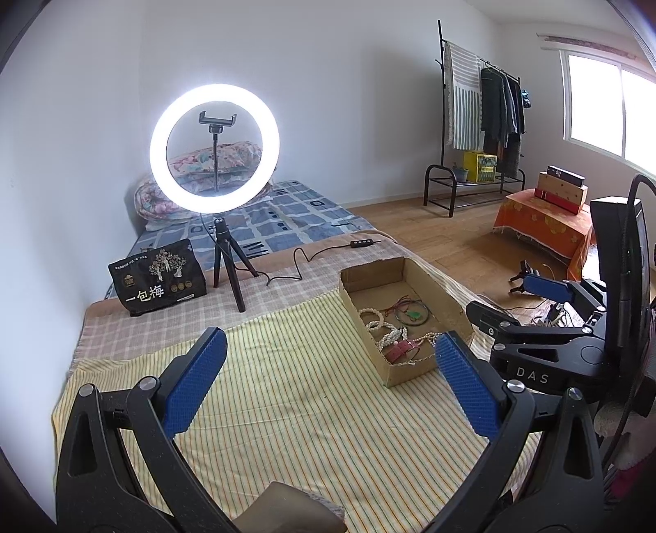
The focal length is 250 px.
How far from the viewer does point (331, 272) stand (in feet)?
2.095

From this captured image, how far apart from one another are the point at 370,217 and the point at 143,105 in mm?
1828

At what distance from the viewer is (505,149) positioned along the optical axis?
181.3cm

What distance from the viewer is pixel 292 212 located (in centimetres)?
111.1

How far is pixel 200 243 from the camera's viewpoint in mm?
868

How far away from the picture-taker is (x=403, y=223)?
172.4 centimetres

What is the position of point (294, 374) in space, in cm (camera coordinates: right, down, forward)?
(-5.4, 17.5, 38.2)

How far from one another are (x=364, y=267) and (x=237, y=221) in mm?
729

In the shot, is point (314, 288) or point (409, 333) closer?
point (409, 333)

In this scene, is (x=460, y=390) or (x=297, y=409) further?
(x=297, y=409)

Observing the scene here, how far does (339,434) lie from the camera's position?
11.46 inches

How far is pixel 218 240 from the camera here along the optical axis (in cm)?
51.4

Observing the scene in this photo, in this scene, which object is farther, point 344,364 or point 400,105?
point 400,105

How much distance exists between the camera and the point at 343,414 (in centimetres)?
31.7

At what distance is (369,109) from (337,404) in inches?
77.81

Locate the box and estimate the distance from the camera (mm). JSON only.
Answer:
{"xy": [446, 299], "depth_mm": 436}

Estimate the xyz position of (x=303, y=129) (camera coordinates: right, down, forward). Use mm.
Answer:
(-175, -960, 1585)

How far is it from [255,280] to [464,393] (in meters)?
0.591
